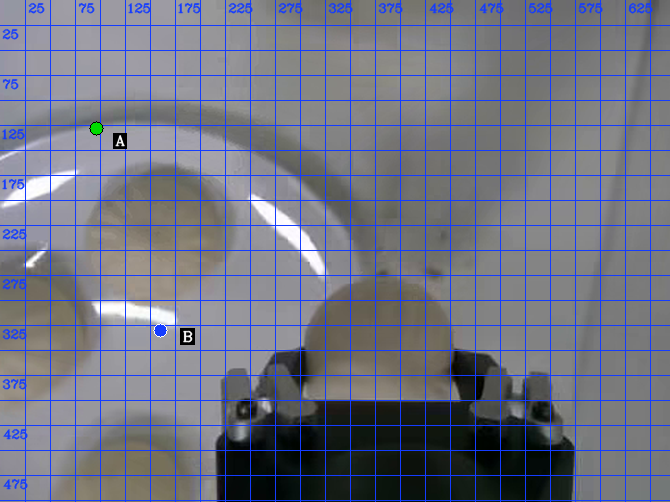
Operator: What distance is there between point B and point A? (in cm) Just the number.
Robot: 15.9
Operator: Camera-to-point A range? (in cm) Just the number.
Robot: 33.9
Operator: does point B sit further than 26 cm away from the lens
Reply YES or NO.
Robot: YES
